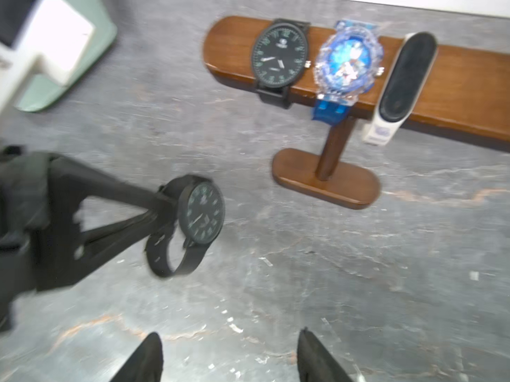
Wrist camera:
Imagine arms parked at each side of the frame. Which arm, left or right, would need to stretch less to reach the blue watch located at (x=348, y=69)?
Answer:
Right.
To centre the blue watch located at (x=348, y=69) by trimming the frame, which side should I trim, left or right?
Answer:
Left.
To tow the dark brown wooden T-shaped stand located at (x=474, y=105) further from the centre of the photo, which side of it should the rope be tied to, left or right?
Answer:
Right.
